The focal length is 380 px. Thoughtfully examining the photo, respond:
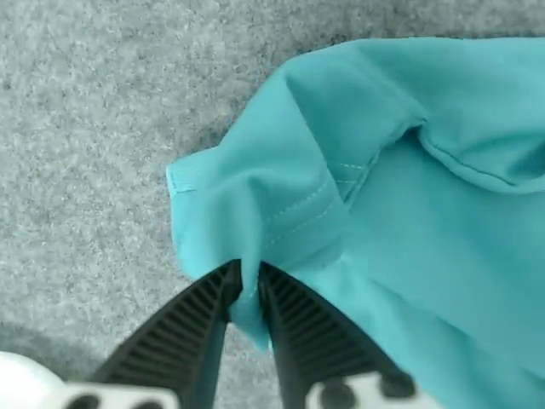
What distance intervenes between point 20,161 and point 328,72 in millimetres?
160

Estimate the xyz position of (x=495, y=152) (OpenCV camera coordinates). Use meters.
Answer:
(0.088, -0.021, 0.152)

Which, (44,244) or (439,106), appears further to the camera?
(44,244)

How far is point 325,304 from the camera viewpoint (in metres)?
0.11

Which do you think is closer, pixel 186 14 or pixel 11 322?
pixel 186 14

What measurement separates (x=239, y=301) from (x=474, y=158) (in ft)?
0.35

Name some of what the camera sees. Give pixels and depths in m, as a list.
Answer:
- teal shirt (366, 196): 0.165 m

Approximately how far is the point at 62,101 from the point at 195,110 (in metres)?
0.07

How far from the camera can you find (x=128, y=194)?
0.629ft

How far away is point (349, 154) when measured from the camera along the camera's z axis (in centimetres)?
15.8

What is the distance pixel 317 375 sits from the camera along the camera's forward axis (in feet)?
0.27

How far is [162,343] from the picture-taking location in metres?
0.09

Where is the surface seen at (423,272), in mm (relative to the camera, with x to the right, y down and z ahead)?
(65, 28, 164)

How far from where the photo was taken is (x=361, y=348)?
8.9 cm

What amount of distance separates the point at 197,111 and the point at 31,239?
113 millimetres

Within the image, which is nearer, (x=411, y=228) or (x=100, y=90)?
(x=411, y=228)

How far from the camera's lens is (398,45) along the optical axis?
145 mm

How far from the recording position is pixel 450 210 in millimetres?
164
